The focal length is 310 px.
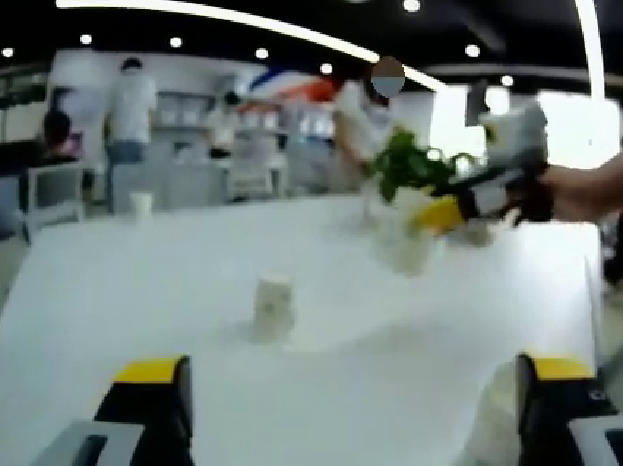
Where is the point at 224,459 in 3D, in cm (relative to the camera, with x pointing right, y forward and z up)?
(-8.1, 20.9, -19.4)

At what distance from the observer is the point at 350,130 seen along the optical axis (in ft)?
5.649

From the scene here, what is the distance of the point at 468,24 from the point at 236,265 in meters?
4.110

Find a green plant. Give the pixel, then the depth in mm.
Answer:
(410,164), 804 mm

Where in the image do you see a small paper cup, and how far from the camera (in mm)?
(272, 306), 380 mm

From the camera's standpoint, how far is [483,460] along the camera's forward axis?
16.5 cm

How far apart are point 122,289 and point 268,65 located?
18.013ft

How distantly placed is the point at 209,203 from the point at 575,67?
5072 millimetres

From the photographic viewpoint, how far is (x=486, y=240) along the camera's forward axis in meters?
0.829

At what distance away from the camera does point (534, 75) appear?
11.339ft

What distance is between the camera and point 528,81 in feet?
12.455

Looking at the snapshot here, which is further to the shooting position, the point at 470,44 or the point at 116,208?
the point at 470,44

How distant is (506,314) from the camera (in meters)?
0.450

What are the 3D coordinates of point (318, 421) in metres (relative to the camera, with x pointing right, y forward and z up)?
(0.002, 0.262, -0.182)

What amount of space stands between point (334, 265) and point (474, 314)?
0.306 metres

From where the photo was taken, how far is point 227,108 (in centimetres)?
394.0

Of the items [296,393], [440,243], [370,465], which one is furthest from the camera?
[440,243]

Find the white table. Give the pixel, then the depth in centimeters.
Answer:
[329,452], 22.6 centimeters

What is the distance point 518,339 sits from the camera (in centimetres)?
37.7

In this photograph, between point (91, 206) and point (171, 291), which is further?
point (91, 206)
